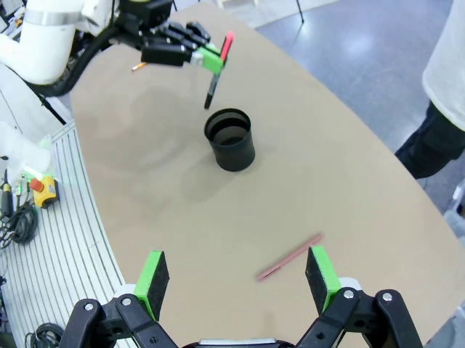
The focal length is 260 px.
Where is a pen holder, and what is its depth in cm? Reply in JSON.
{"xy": [228, 133], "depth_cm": 52.3}
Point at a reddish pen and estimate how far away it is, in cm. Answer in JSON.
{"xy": [315, 239], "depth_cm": 44.2}
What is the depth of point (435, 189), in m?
1.284
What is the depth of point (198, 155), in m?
0.552
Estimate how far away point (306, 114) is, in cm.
55.6
